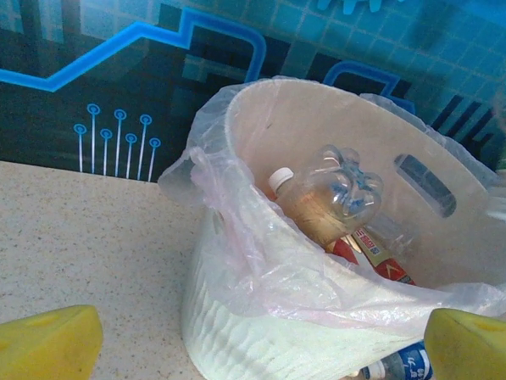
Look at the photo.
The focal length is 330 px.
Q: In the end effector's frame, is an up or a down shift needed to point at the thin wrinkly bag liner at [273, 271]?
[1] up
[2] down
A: [2] down
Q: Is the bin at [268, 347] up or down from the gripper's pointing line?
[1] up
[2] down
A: [2] down
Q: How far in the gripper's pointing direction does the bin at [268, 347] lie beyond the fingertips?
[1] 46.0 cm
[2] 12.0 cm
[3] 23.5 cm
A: [2] 12.0 cm
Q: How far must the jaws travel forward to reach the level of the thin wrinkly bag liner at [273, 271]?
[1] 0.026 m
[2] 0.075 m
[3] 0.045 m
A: [2] 0.075 m
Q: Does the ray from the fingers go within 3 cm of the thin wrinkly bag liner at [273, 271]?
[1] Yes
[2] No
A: [2] No
